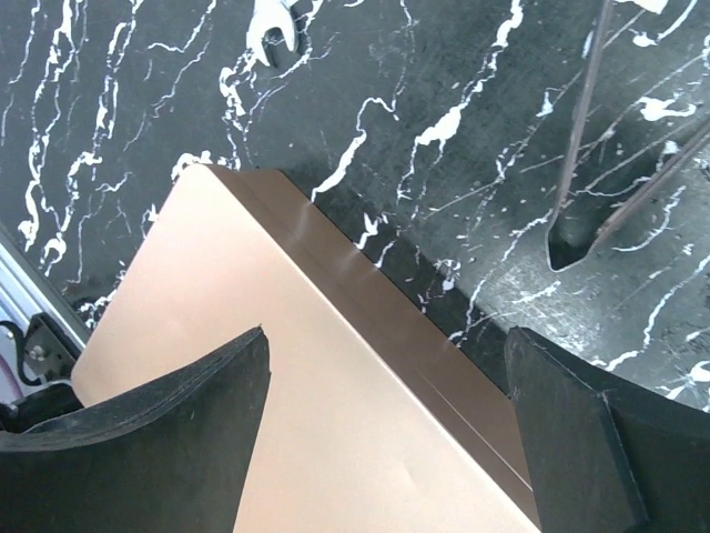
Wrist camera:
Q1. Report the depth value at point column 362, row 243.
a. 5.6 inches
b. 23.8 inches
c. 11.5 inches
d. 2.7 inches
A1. c.

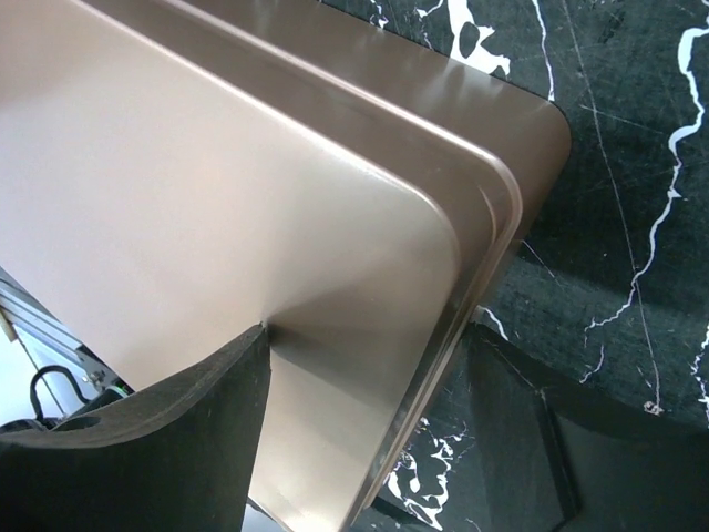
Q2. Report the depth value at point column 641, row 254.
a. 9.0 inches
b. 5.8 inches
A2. b.

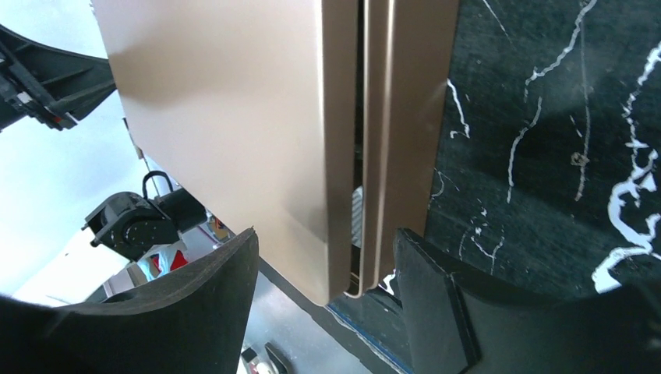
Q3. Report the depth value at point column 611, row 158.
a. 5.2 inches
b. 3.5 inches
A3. a.

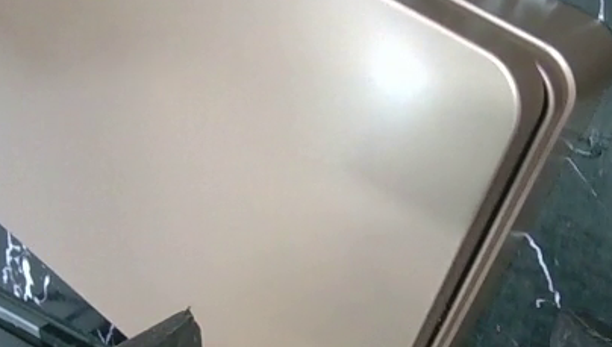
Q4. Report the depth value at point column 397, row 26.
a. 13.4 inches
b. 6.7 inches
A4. b.

